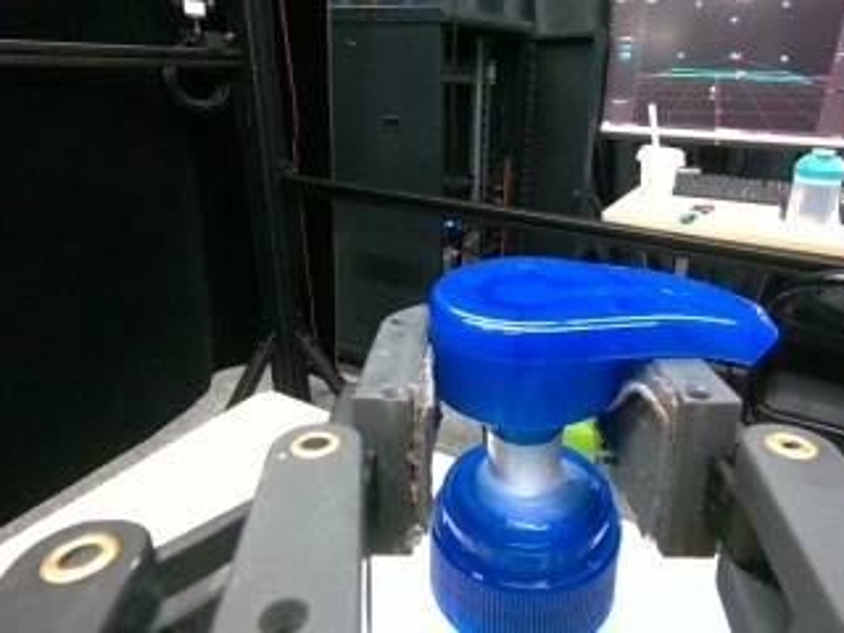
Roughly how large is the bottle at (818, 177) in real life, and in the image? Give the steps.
Actual span ≈ 13.5 cm
Edge pixels: (810, 221), (824, 149)
Span in the image = sqrt((824 - 810)^2 + (221 - 149)^2) = 73 px
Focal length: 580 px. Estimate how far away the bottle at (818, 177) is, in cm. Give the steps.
Depth = focal length * actual span / span in the image = 580 * 13.5 / 73 = 107.3 cm
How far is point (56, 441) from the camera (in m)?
1.283
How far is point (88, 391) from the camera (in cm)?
132.9
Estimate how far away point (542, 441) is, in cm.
9.2
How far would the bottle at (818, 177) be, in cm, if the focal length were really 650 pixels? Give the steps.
Depth = focal length * actual span / span in the image = 650 * 13.5 / 73 = 120.2 cm
